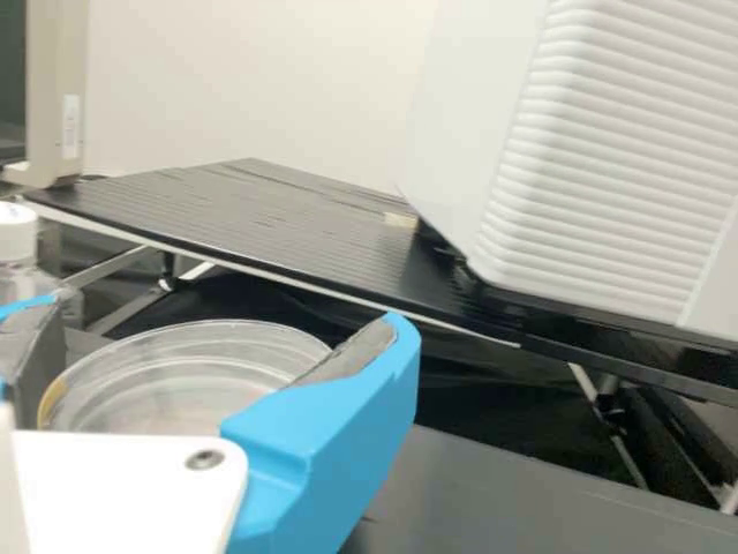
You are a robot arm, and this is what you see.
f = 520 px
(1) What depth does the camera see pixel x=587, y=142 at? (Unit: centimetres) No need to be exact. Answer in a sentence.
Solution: That's 28 centimeters.
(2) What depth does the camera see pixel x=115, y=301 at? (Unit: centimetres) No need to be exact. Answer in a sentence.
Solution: That's 61 centimeters.
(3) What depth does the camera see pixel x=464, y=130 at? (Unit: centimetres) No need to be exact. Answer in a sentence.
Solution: That's 41 centimeters.
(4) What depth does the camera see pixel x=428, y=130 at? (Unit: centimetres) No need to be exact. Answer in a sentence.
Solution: That's 55 centimeters.
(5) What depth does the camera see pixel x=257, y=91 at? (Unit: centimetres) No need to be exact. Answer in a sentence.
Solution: That's 95 centimeters.
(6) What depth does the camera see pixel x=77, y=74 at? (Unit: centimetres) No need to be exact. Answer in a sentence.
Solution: That's 39 centimeters.
